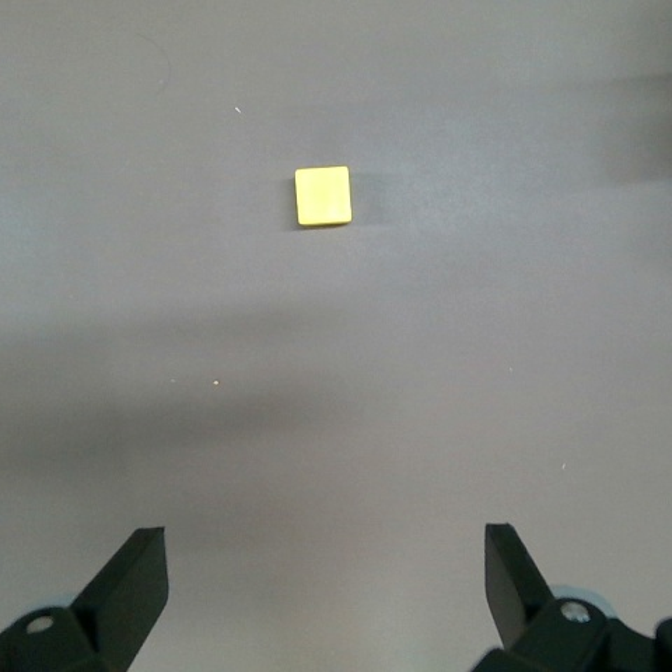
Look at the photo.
Prompt: 32 inches forward along the gripper axis — would that still leave it short of the yellow block located at (322, 188)?
A. No
B. Yes
Response: A

Prompt: The yellow block located at (322, 188): lateral and vertical shift needed to align the TCP?
A. left by 0.9 inches, down by 6.3 inches
B. left by 0.9 inches, up by 6.3 inches
C. right by 0.9 inches, up by 6.3 inches
D. right by 0.9 inches, down by 6.3 inches
Response: B

